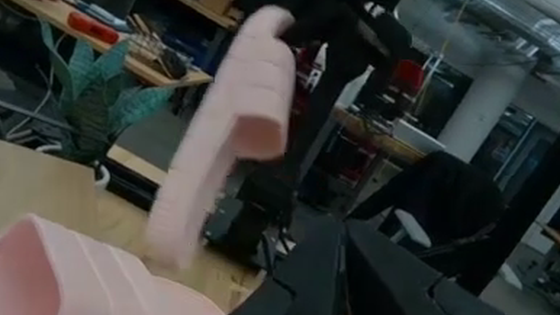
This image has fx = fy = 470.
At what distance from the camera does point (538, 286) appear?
4.88 meters.
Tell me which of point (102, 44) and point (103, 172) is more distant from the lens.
Point (102, 44).
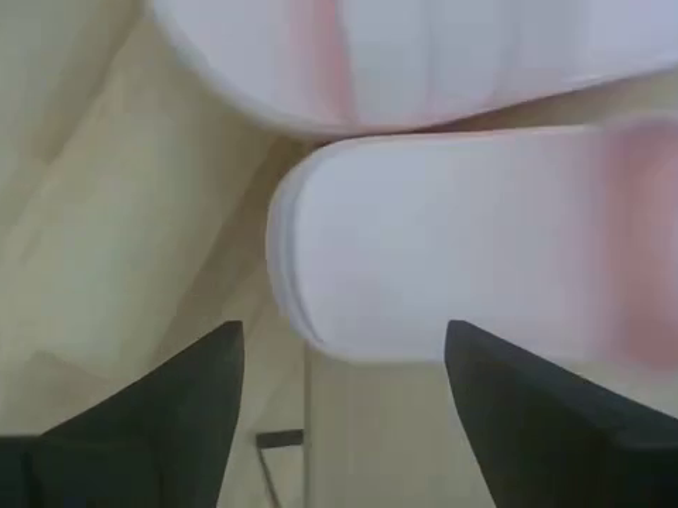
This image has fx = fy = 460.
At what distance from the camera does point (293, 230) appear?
0.14 meters.
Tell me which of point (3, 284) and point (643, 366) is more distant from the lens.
Point (3, 284).
